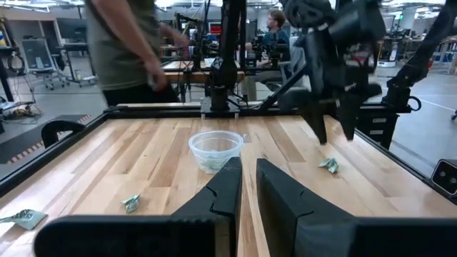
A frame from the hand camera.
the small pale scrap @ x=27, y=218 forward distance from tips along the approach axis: 16.6 centimeters.
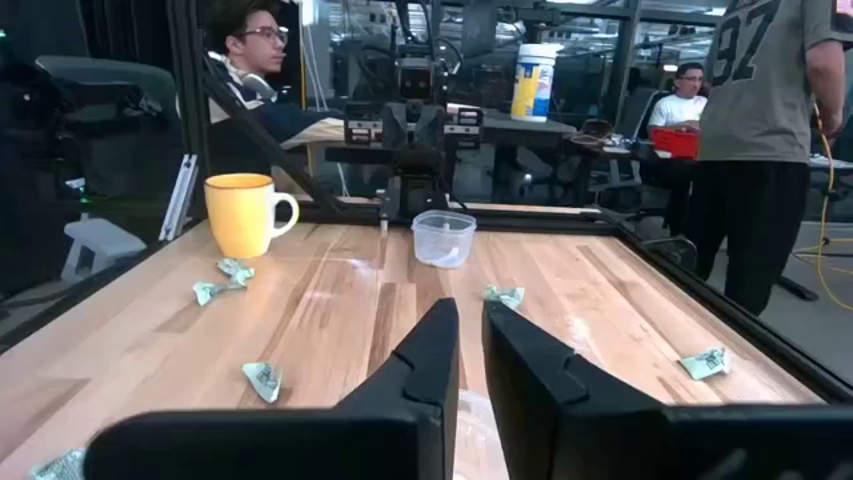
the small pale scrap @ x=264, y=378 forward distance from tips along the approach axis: 20.4 centimeters.
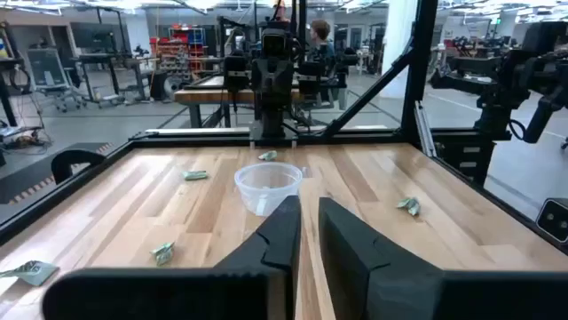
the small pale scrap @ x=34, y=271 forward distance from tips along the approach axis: 16.5 centimeters.
